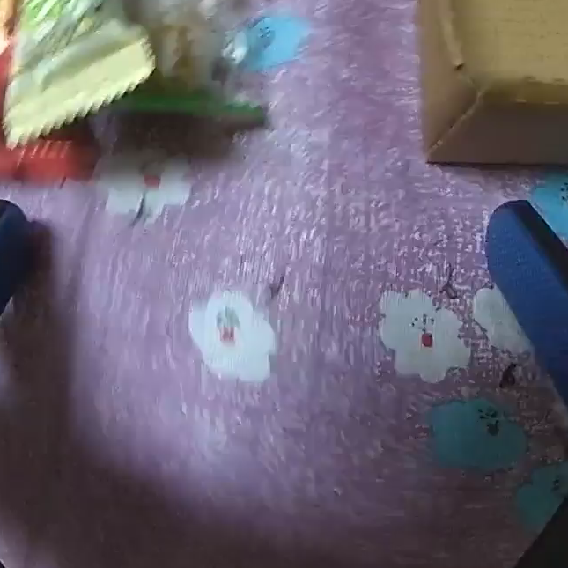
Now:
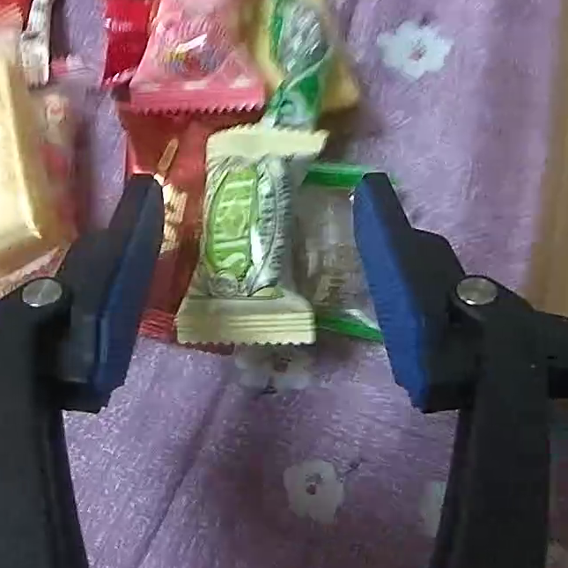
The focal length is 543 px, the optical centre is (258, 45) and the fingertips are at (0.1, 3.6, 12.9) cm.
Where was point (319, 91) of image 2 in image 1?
out of view
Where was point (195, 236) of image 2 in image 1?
[18, 22]
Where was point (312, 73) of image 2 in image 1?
out of view
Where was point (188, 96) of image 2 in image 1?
out of view
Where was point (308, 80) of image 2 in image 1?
out of view
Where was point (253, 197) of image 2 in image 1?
out of view
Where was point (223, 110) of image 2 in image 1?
out of view
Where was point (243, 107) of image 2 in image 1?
out of view
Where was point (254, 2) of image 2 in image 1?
out of view
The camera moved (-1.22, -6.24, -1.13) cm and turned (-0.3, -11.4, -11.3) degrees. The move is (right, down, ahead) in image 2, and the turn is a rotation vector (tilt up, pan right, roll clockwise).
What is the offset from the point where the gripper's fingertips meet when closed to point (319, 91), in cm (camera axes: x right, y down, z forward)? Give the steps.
In image 1: out of view, so can't triangulate
Depth ≈ 15.6 cm
Right of the camera = (x − centre x) × depth / focal length = (319 − 258) × 15.6 / 543 = 1.8 cm
Down from the camera = (y − centre y) × depth / focal length = (91 − 45) × 15.6 / 543 = 1.3 cm
Offset = (right, down, depth) − fingertips = (1.8, 1.3, 15.6) − (0.1, 3.6, 12.9) = (1.7, -2.3, 2.7) cm
Would closing now pinch that exact spot? no
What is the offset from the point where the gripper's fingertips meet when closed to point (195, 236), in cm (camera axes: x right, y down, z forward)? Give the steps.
In image 1: (18, 22)
Lens distortion: significant, but it mostly cancels in the depth
Corrected for the turn = (18, 22) rotated by (0.3, 11.4, 11.3) degrees = (146, -13)
Parallax in y = -13 − 236 = -249 px
Pixels from centre = -13 − 45 = -58 px
Depth = (focal length × move down − pixels from centre × move ahead) / parallax = (543 × (-6.24) − (-58) × (-1.13)) / (-249) = (-3388.32 − 65.54) / (-249) = -3453.86 / (-249) = 13.9 cm
Right of the camera ≈ -1.7 cm
Down from the camera ≈ 5.1 cm
Offset = (right, down, depth) − fingertips = (-1.7, 5.1, 13.9) − (0.1, 3.6, 12.9) = (-1.8, 1.5, 1.0) cm
Would closing now pinch that exact spot? maybe
